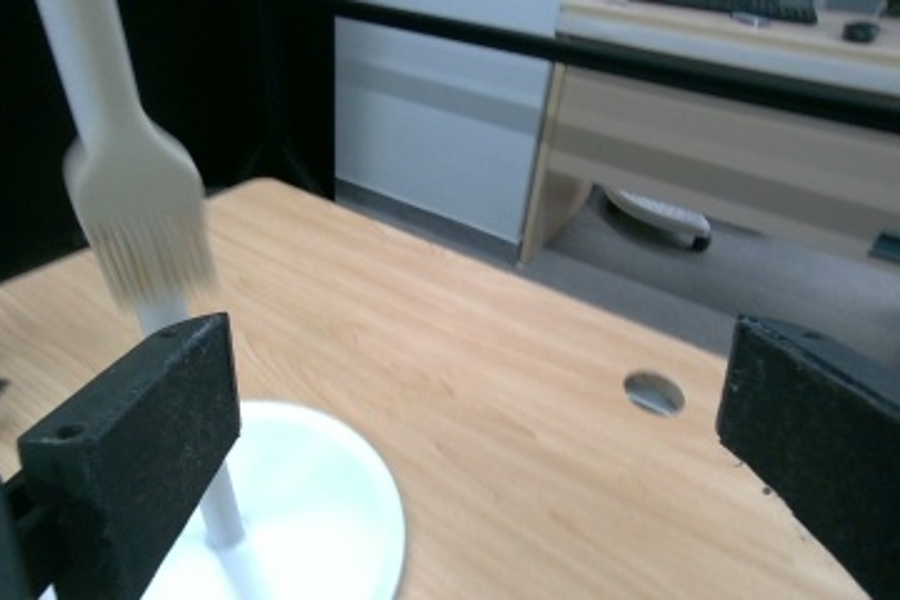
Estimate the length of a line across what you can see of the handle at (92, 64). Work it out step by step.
Physical size ≈ 1.9 cm
Opposite edges: (60, 74), (127, 55)
Size in the image = √((127 − 60)² + (74 − 55)²) = 70 px
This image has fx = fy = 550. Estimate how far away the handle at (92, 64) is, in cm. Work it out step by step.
Depth = focal length × physical size ÷ size in the image = 550 × 1.9 ÷ 70 = 14.9 cm
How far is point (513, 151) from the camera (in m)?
1.598
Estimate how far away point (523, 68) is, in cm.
145.9
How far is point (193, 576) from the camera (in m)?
0.300
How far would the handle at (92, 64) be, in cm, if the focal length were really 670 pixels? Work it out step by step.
Depth = focal length × physical size ÷ size in the image = 670 × 1.9 ÷ 70 = 18.2 cm
